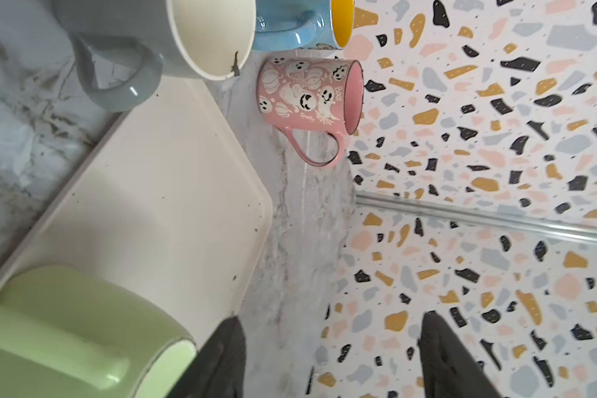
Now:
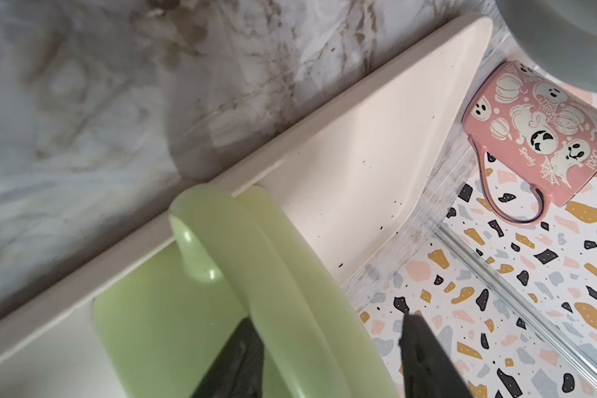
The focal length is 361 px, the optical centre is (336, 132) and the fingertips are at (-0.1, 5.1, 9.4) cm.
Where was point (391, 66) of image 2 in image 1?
[106, 135]
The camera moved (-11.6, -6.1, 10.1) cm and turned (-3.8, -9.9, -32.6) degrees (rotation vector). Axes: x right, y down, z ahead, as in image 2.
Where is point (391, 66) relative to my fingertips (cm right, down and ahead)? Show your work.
In image 1: (106, 135)
Lens distortion: small
Without the rotation = (106, 135) rotated by (3.8, 9.9, 32.6) degrees = (218, 14)
Disparity in x = 218 − 391 = -173 px
Pixels from centre = 218 − 336 = -118 px
Depth = (focal length × move right − pixels from centre × move ahead) ÷ disparity = (361 × (-11.6) − (-118) × 10.1) ÷ (-173) = (-4187.6 − (-1191.8)) ÷ (-173) = -2995.8 ÷ (-173) = 17.3 cm
Right of the camera ≈ 2.7 cm
Down from the camera ≈ -3.0 cm
Offset = (right, down, depth) − fingertips = (2.7, -3.0, 17.3) − (-0.1, 5.1, 9.4) = (2.8, -8.1, 7.9) cm
Would closing now pinch that exact spot? no
